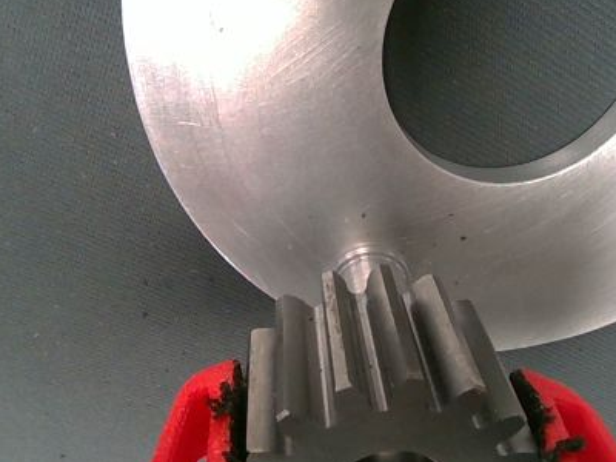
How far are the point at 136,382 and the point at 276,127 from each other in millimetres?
77

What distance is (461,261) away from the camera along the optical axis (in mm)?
126

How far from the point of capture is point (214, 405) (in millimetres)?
85

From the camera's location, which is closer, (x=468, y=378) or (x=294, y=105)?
(x=468, y=378)

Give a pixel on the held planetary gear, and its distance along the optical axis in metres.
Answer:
(388, 441), 0.078 metres

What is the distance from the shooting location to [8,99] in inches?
4.43

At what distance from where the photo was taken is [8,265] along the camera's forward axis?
0.130 m

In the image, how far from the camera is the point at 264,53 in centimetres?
10.4

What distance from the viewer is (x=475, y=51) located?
111 millimetres

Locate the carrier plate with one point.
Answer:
(262,100)

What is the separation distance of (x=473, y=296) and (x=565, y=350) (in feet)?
0.117

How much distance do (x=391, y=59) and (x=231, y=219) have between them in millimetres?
43

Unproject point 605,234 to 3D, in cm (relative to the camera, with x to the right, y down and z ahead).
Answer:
(6.3, 0.1, 12.5)

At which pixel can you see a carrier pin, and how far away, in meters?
[356,267], 0.123 meters

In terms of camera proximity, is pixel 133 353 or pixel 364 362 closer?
pixel 364 362

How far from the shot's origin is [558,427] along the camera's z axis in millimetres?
78

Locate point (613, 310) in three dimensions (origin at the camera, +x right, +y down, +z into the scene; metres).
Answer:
(0.070, 0.018, 0.135)

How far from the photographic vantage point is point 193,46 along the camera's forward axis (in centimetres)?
10.3

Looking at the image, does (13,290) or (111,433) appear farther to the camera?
(111,433)

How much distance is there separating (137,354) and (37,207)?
0.043 m
